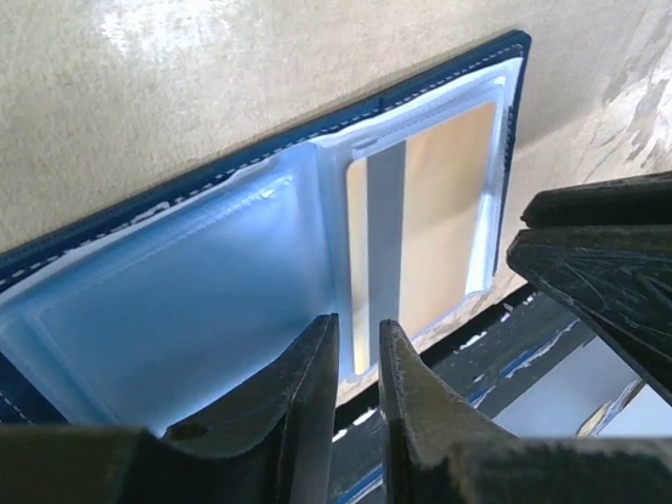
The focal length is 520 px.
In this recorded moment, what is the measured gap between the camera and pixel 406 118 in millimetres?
131

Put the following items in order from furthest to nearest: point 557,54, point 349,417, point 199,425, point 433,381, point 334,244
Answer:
1. point 349,417
2. point 557,54
3. point 334,244
4. point 433,381
5. point 199,425

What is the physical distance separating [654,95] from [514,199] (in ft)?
0.329

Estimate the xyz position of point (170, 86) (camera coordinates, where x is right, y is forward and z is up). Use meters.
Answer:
(-0.030, 0.098, 0.030)

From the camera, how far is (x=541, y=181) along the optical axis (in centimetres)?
21.1

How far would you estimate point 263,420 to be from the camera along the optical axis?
0.079 m

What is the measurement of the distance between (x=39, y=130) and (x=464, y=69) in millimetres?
99

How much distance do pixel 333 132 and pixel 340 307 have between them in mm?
55

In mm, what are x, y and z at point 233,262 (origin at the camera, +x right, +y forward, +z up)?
(-23, 122, -2)

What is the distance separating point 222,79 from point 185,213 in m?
0.028

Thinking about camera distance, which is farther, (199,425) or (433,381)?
(433,381)

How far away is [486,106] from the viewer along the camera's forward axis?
147 millimetres

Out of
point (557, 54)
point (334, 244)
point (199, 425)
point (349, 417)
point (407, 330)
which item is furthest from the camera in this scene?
point (349, 417)

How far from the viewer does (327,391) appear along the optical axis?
0.116m

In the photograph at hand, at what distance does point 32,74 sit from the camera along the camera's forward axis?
0.085 meters

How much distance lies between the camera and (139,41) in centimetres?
9.0

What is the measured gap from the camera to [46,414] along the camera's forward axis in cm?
11.4

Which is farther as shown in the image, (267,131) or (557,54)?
(557,54)

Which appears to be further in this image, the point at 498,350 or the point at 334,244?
the point at 498,350

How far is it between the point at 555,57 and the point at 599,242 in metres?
0.070

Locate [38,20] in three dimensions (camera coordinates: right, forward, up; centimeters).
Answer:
(-4.4, 8.1, 3.5)

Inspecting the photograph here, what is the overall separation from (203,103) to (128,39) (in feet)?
0.059

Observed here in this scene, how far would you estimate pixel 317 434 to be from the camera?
3.84 inches
